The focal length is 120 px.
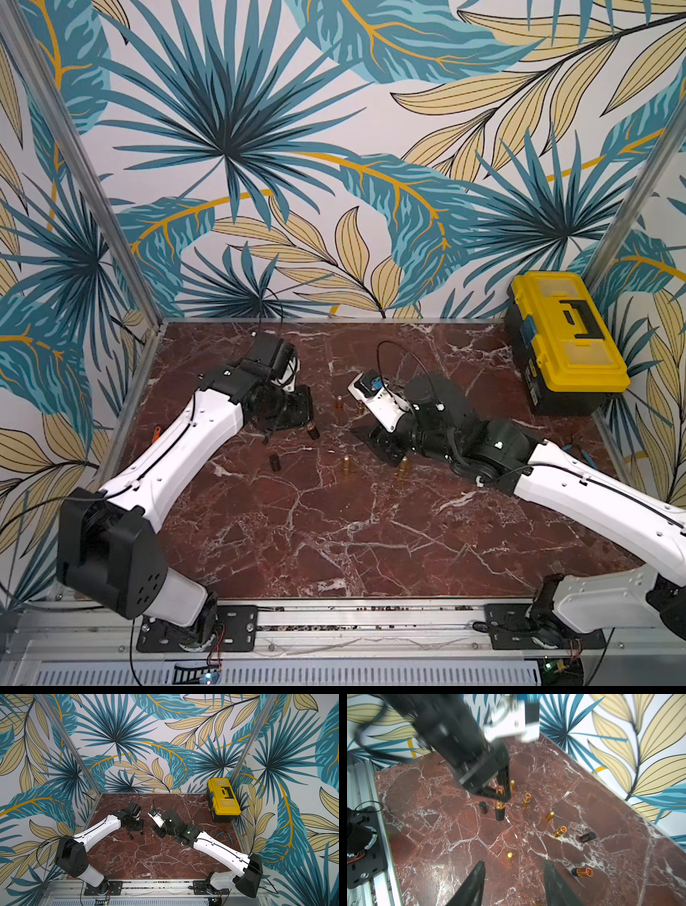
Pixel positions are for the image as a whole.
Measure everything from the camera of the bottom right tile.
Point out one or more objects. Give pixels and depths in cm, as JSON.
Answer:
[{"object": "lipstick", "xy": [500, 804], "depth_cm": 22.1}]

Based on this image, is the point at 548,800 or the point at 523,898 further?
the point at 548,800

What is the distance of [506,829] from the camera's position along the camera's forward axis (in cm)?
37.2

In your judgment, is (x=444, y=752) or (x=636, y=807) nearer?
(x=444, y=752)

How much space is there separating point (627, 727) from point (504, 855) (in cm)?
53.7

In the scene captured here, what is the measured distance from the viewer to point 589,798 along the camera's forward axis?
0.450 meters

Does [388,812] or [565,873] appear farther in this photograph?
[388,812]

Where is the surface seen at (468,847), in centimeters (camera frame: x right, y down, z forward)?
(-12.7, 13.0, 33.8)

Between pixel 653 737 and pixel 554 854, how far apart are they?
0.435 m

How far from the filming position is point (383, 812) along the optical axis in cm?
36.7

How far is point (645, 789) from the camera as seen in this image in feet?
1.371

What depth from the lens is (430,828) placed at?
0.356 meters

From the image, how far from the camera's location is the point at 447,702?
0.106m

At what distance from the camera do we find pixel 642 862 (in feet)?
1.161

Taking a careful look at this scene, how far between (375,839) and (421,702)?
410mm

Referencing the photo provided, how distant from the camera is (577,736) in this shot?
0.522 meters

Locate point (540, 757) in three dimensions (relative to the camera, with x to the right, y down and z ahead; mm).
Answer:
(121, -173, 537)

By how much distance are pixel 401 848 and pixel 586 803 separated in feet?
1.961
